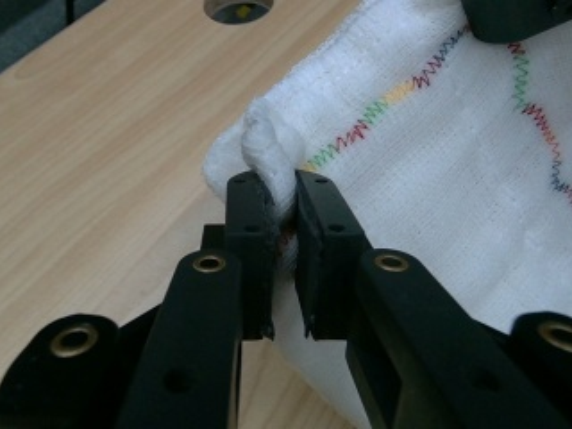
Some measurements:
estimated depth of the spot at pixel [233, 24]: 0.261 m.
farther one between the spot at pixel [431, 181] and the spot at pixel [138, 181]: The spot at pixel [138, 181].
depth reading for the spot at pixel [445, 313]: 0.061 m.
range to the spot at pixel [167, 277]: 0.175 m.
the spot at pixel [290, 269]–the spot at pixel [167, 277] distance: 0.096 m.
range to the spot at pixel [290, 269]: 0.099 m.
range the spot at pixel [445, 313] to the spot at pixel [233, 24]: 0.254 m.
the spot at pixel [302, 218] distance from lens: 0.089 m.
